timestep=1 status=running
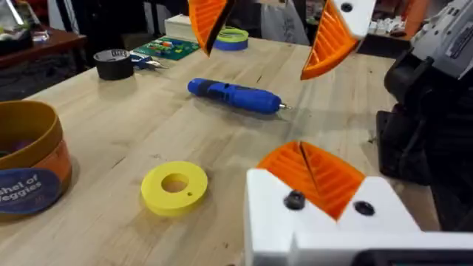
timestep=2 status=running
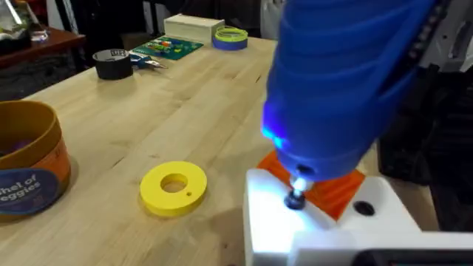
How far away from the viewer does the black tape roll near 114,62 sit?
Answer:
641 millimetres.
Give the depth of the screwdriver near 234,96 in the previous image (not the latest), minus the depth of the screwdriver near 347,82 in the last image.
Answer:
443 millimetres.
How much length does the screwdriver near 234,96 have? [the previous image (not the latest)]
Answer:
219 millimetres.
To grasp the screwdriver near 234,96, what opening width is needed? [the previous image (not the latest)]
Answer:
47 millimetres.
